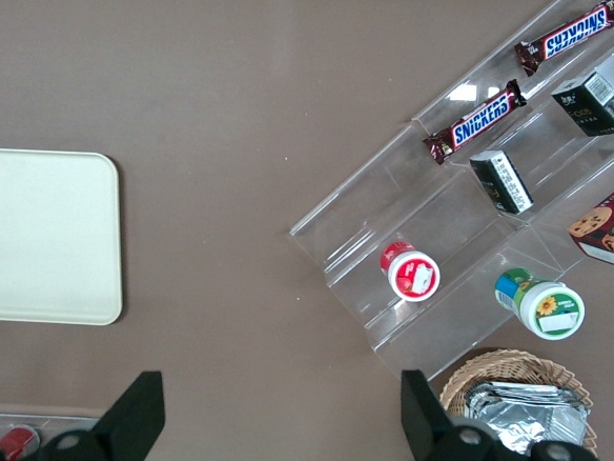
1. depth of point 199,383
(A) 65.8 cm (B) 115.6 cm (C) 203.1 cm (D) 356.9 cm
A
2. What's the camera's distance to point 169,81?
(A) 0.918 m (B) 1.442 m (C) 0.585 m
C
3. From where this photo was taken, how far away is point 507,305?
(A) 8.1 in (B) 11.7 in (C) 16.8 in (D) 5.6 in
C
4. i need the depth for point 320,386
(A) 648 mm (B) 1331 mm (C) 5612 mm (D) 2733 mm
A
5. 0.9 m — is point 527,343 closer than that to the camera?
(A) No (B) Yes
B
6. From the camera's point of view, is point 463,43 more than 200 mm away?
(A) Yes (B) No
A
